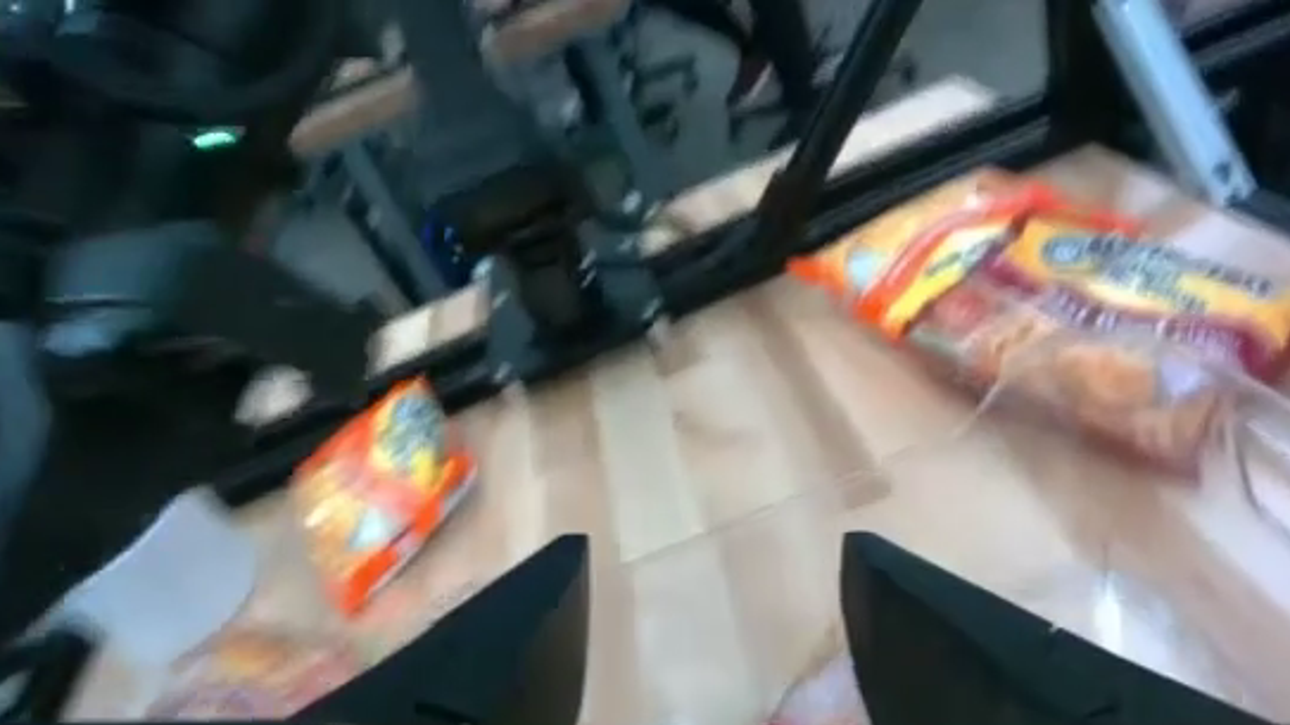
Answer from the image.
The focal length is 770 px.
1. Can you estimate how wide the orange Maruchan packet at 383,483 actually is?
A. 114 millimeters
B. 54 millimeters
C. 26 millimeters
A.
